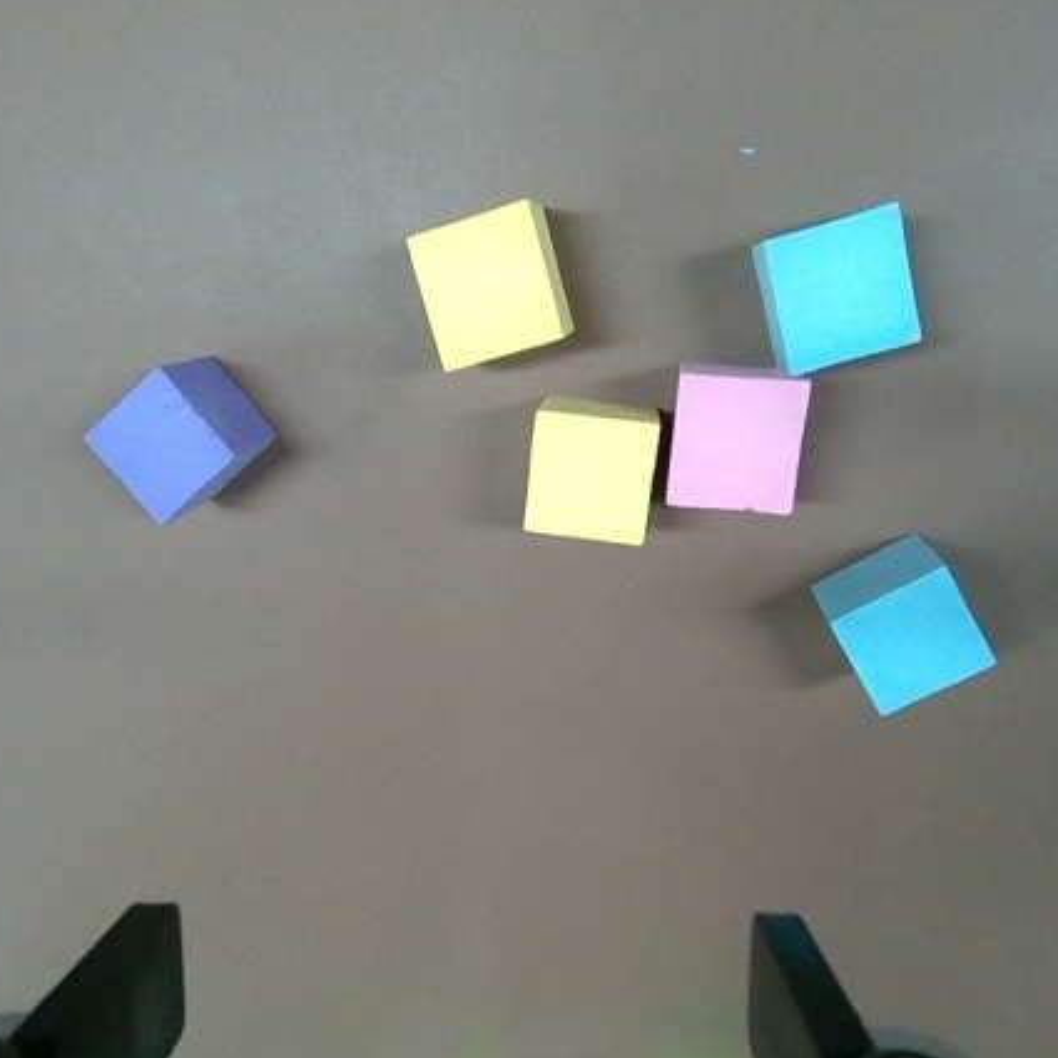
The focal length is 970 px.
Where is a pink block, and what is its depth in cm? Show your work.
Pixel: (738, 436)
Edge pixels: (732, 509), (744, 373)
Span in pixels = sqrt((744 - 732)**2 + (509 - 373)**2) = 137 px
Physical span ~ 6.4 cm
Distance = focal length * physical span / span in pixels = 970 * 6.4 / 137 = 45.3 cm
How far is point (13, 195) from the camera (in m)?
0.52
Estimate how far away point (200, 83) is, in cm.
48.9
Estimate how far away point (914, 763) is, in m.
0.56
